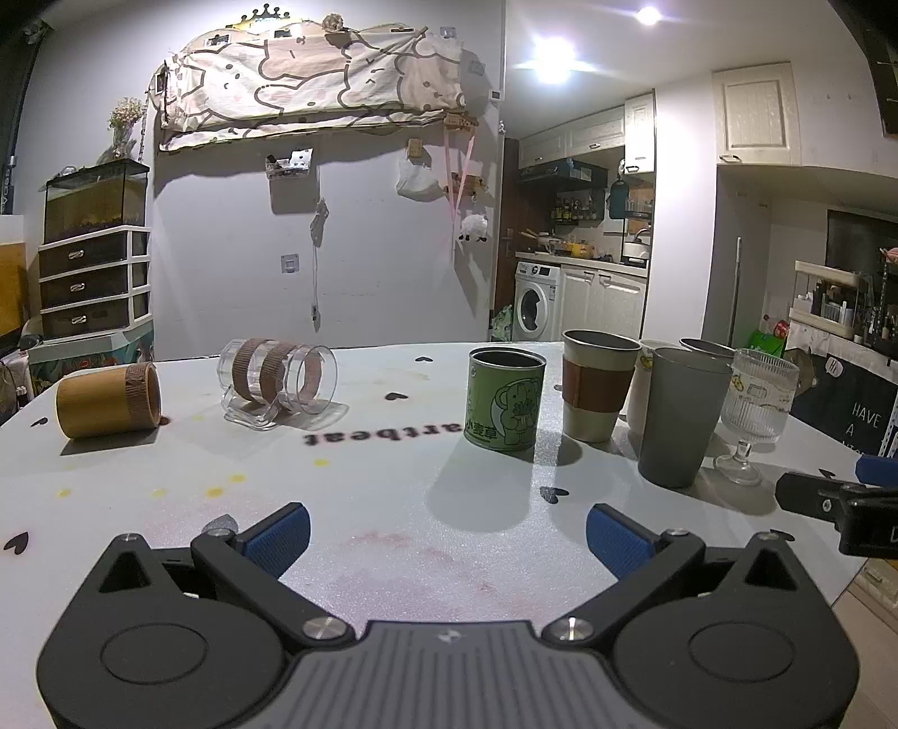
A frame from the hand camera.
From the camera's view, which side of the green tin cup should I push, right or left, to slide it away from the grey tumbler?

right

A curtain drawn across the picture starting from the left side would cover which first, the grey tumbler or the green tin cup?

the green tin cup

